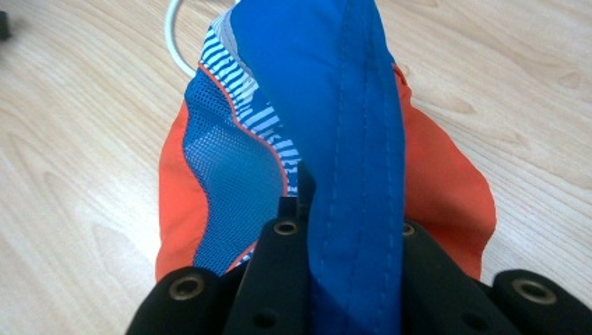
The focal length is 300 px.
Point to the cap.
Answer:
(352, 126)

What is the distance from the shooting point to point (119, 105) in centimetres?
23.3

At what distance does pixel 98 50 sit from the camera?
9.87 inches

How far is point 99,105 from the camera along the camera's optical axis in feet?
0.77

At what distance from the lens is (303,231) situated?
78 millimetres

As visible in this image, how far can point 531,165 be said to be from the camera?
19.3 cm

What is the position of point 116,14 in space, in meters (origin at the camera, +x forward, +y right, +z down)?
(0.261, -0.155, -0.132)

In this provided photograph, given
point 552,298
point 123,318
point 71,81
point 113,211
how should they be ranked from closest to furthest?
point 552,298, point 123,318, point 113,211, point 71,81

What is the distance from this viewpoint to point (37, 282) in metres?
0.20

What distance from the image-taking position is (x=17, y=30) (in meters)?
0.27

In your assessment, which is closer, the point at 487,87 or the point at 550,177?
the point at 550,177

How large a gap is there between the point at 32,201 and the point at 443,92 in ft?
0.99

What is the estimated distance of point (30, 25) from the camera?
0.27 metres

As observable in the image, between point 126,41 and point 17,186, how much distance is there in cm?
13.8

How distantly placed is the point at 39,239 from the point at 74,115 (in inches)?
3.71

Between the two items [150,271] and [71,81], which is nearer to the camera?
[150,271]

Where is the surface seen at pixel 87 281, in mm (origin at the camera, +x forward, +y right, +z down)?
(195, -135, 74)

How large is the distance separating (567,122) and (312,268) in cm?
22.6
